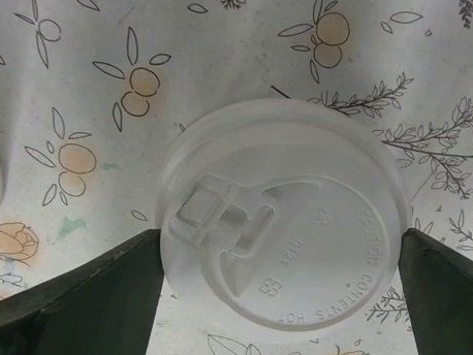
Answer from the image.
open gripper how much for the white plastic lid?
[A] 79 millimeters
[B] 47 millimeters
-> A
